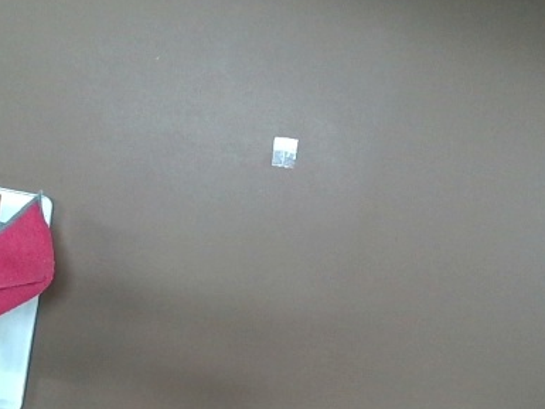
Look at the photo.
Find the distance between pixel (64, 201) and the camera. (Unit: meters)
Approx. 0.558 m.
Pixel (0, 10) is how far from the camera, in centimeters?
Approx. 54.5 cm.
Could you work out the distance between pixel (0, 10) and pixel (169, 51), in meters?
Approx. 0.175 m.
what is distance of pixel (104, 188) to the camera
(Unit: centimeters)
Approx. 56.5 cm.
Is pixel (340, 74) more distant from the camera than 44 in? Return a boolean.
False
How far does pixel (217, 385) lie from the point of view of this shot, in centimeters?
Approx. 58.7 cm.
